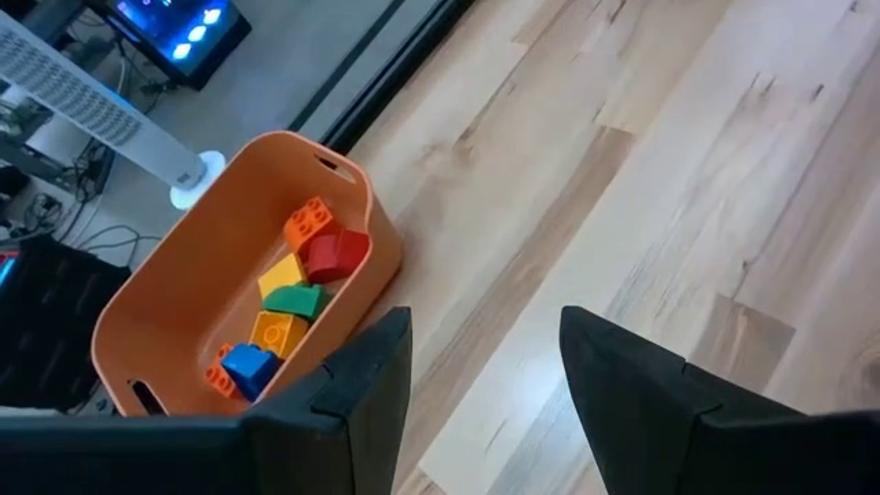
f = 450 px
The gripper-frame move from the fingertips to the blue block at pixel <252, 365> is 0.139 m left, 0.117 m down and 0.155 m forward.
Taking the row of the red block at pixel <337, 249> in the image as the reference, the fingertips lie below it.
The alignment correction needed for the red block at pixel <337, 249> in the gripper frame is 0.091 m left and 0.058 m down.
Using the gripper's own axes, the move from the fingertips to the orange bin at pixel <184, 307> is 0.218 m left, 0.107 m down and 0.219 m forward.
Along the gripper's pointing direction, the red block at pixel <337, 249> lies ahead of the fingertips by 0.219 m.
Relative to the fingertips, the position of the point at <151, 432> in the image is lower.
